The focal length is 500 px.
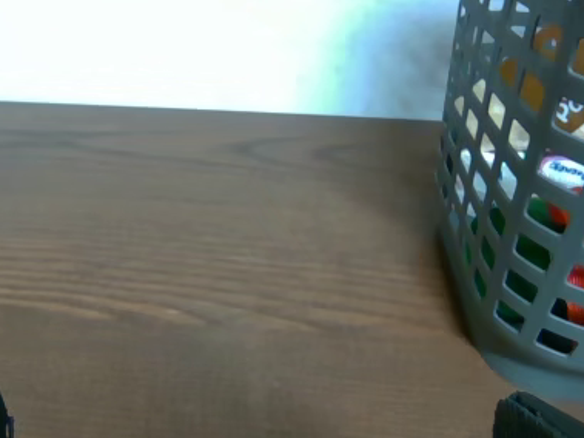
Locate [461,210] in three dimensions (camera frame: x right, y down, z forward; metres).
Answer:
(0.114, -0.005, 0.352)

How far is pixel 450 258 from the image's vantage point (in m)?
0.379

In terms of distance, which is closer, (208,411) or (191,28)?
(208,411)

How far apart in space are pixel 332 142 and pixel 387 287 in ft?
0.768

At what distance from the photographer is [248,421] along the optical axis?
26.7cm

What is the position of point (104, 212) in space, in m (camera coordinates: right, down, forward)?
(-0.162, -0.006, 0.419)

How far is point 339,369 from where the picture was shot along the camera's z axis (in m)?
0.302

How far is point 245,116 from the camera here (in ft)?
1.983

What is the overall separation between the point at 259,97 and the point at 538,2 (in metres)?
0.407

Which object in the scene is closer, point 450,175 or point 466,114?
point 466,114

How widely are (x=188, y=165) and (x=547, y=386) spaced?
0.354 metres

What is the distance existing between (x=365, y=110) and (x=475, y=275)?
1.138ft

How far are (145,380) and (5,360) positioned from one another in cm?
8.8

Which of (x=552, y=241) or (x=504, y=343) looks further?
(x=504, y=343)

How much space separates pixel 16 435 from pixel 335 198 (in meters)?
0.315

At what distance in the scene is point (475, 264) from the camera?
314 millimetres

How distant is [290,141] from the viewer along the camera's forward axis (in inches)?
21.91

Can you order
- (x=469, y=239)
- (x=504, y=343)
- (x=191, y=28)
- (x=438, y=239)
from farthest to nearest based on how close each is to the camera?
1. (x=191, y=28)
2. (x=438, y=239)
3. (x=469, y=239)
4. (x=504, y=343)

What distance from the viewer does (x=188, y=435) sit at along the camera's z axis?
0.256m

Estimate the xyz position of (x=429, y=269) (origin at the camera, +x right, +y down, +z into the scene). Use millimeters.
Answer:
(103, 39, 389)

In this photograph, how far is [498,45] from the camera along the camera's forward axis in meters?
0.282

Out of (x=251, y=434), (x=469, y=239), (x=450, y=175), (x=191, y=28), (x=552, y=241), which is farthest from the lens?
(x=191, y=28)

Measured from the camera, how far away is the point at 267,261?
383 mm
